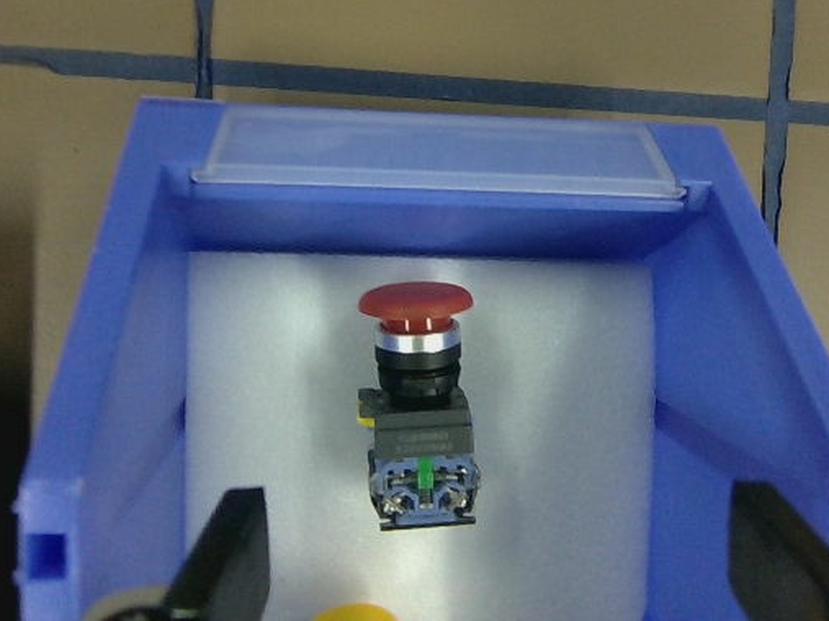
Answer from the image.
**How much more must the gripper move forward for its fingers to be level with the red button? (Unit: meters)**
0.09

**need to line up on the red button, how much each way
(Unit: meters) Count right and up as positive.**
(-0.02, +0.02)

